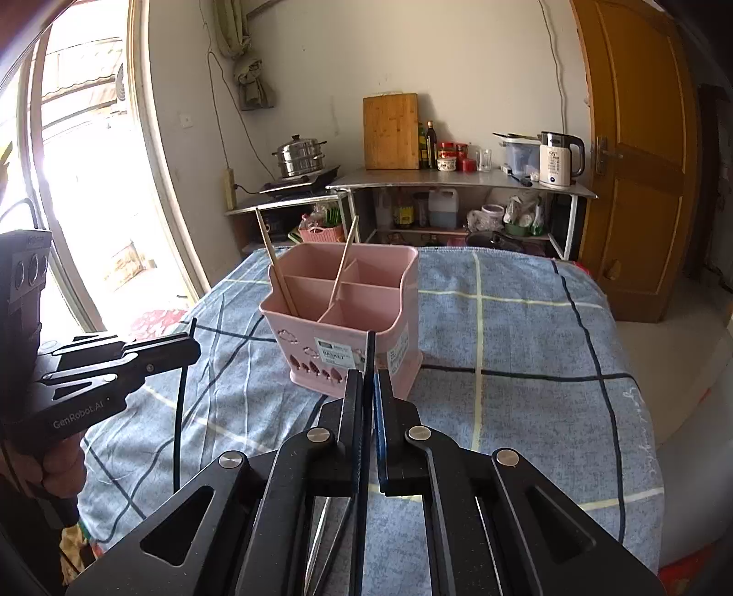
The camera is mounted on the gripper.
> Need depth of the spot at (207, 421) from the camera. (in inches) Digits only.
11.3
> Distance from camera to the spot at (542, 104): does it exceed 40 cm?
yes
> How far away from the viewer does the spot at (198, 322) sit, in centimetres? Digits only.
46.5
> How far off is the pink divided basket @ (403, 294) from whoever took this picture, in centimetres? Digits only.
23.0
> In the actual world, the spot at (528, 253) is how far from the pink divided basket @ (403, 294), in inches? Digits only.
49.1
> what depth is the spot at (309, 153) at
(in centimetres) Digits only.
126.2
